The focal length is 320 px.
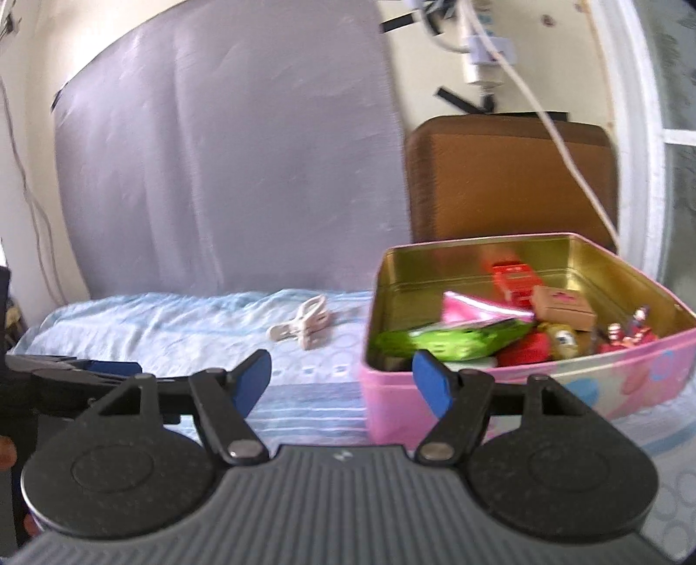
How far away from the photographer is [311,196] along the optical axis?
0.47 m

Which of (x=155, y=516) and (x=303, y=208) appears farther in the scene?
(x=303, y=208)

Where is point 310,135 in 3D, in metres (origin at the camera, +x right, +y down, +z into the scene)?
(-0.049, -0.213, 0.437)

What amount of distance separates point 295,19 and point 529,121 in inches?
14.83

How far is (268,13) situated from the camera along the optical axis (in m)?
0.36

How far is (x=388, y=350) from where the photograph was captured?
0.26m

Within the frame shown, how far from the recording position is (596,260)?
0.34 meters

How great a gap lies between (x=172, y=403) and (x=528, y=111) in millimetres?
517

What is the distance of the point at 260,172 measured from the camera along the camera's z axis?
1.533ft

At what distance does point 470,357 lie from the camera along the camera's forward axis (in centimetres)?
22.3

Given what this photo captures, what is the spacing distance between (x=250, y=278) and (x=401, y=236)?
0.26 metres

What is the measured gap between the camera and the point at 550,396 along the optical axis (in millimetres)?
74

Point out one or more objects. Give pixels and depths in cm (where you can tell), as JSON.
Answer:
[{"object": "white clothes peg", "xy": [305, 326], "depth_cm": 38.4}, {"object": "tan box", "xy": [561, 304], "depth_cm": 29.1}, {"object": "green packet", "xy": [448, 339], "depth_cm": 24.0}, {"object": "pink tin box", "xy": [566, 383]}, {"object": "red box", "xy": [513, 278], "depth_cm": 39.1}, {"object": "brown cushion", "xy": [509, 178], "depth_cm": 39.5}]

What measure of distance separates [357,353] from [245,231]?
0.944 feet

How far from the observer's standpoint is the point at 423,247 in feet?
1.46

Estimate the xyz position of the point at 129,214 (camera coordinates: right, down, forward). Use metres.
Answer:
(-0.424, -0.134, 0.528)

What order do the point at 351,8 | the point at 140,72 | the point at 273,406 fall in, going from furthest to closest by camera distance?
the point at 140,72 > the point at 351,8 > the point at 273,406
